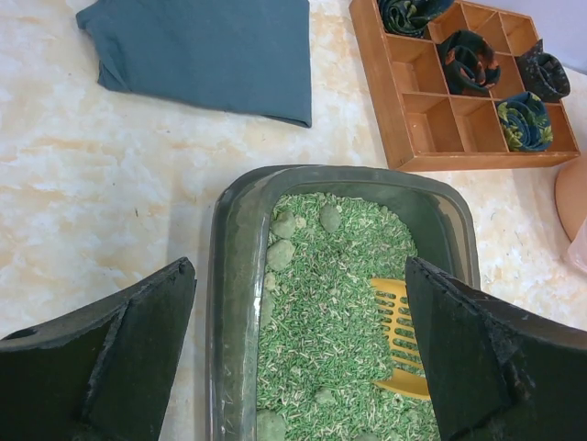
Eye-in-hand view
<question>After mirroring the image left-to-right, on which side of the gripper, left or right, would the yellow slotted scoop @ <406, 383> sit?</question>
<answer>left</answer>
<question>Which side of the yellow slotted scoop @ <406, 383> do I put my fingers on to slide it closer to the gripper, right or left, in the camera view?</question>
<answer>right</answer>
